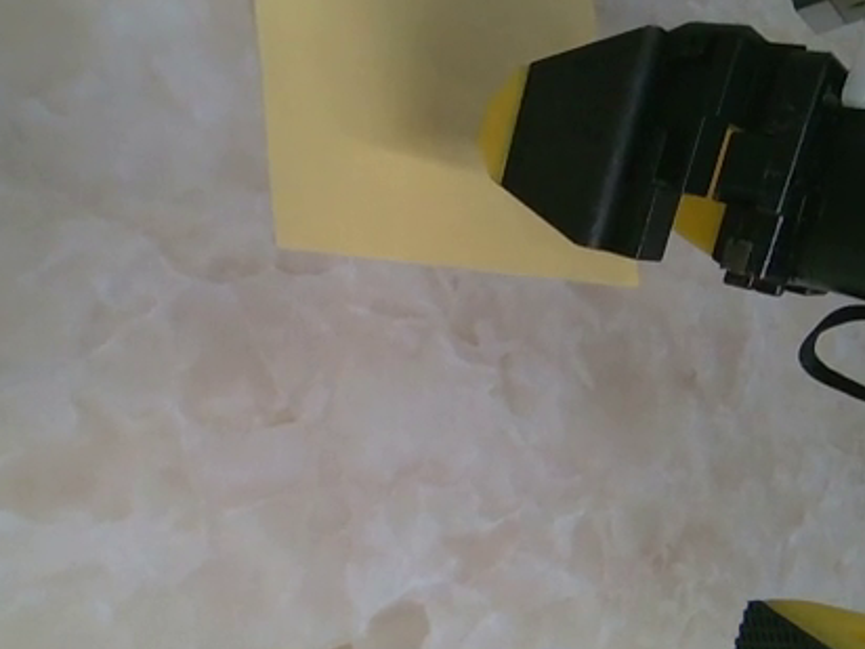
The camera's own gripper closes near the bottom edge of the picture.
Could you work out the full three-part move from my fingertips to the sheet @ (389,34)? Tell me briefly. 21 mm right, 39 mm up and 240 mm forward, gripper frame.
